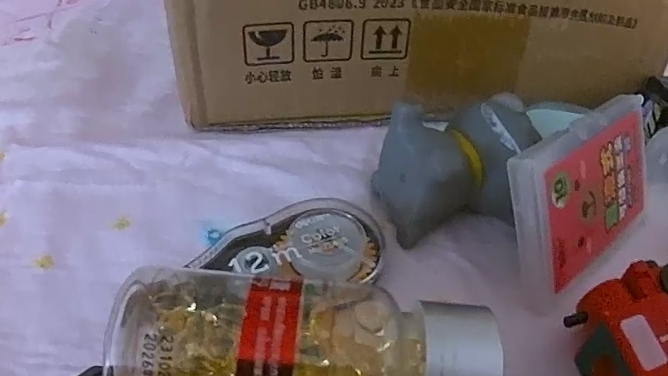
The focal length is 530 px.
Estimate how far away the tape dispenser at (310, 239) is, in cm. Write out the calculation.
Actual span ~ 5.7 cm
Edge pixels: (220, 236), (384, 242)
Span in pixels = sqrt((384 - 220)**2 + (242 - 236)**2) = 164 px
Depth = focal length * actual span / span in pixels = 530 * 5.7 / 164 = 18.4 cm
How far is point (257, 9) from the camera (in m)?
0.19
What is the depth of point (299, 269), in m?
0.17
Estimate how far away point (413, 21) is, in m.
0.20
